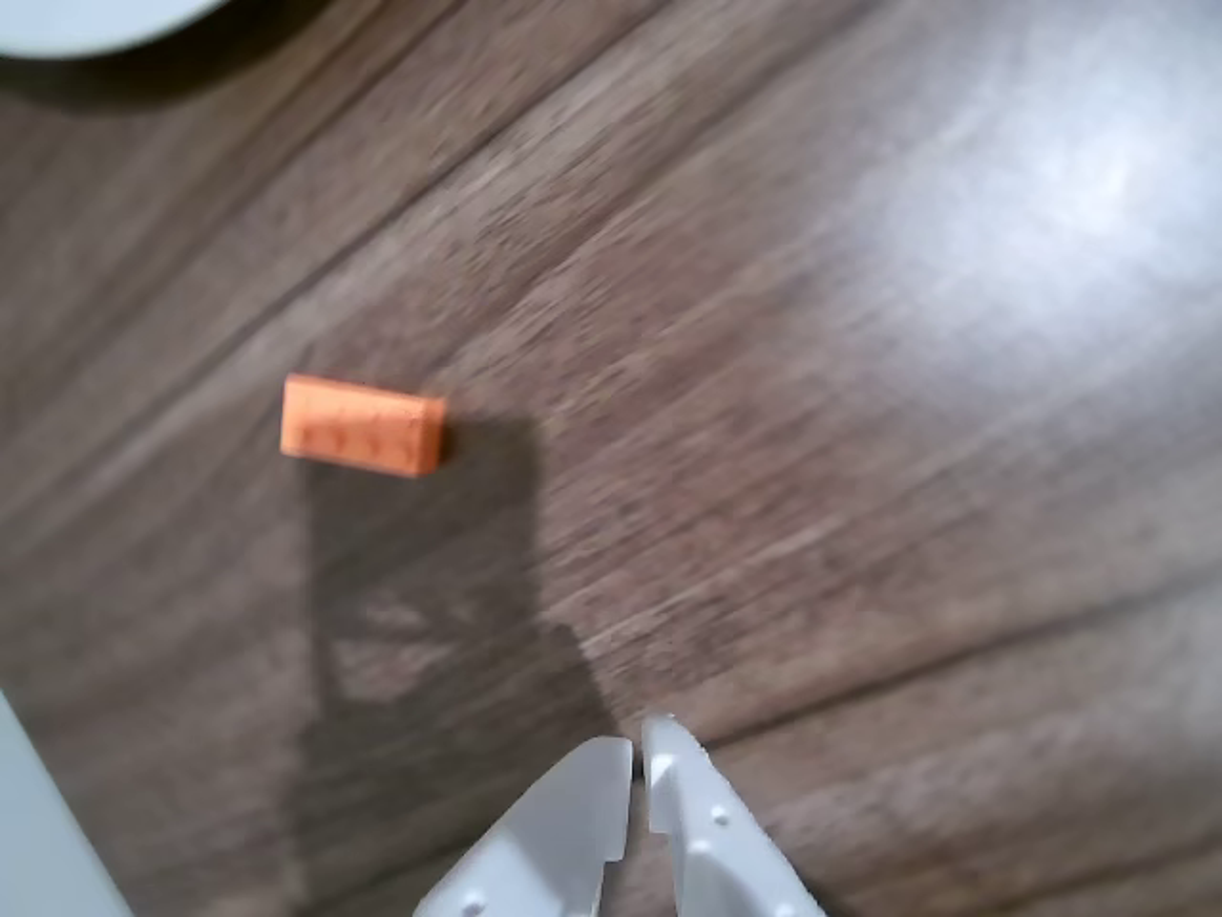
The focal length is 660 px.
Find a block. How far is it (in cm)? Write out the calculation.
Position in the image: (363, 423)
Edge pixels: (283, 414), (443, 440)
Size in pixels = √((443 - 283)² + (440 - 414)²) = 162 px
Physical size ≈ 3.8 cm
Distance = focal length · physical size / size in pixels = 660 · 3.8 / 162 = 15.5 cm
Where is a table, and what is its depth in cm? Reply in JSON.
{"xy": [919, 383], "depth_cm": 12.9}
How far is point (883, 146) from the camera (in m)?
0.127
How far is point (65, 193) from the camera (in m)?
0.181
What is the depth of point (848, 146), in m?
0.128
